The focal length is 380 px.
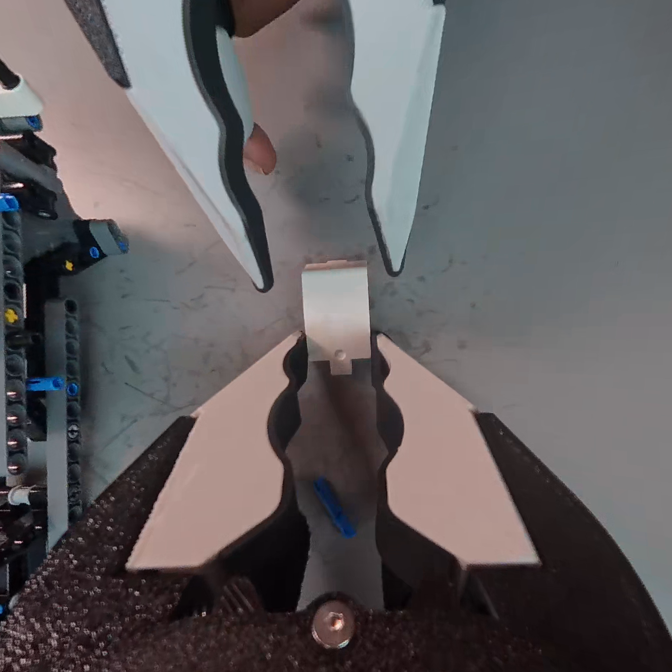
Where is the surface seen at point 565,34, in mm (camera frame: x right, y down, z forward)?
(101, -129, 180)

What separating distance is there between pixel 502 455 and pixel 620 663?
0.04 m

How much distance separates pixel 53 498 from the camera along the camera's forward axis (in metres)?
0.14

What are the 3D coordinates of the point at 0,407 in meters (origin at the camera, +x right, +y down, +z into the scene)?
(-0.105, 0.024, 0.122)

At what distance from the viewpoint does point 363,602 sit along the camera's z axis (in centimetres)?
12.9

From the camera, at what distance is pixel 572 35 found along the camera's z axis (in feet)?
0.59

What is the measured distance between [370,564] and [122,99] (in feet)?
0.78

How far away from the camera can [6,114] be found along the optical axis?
5.19 inches

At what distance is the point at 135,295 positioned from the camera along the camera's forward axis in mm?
174

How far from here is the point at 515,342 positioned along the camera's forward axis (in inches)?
5.83

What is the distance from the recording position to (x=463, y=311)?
6.07 inches

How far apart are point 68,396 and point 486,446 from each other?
150mm

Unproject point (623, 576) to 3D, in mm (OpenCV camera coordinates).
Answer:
(47, 39, 56)

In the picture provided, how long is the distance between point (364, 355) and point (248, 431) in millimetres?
65

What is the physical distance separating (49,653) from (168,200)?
174mm

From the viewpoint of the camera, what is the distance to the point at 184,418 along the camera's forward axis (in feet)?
0.31

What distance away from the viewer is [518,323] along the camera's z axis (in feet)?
0.49

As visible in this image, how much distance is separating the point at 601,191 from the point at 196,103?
15.3cm
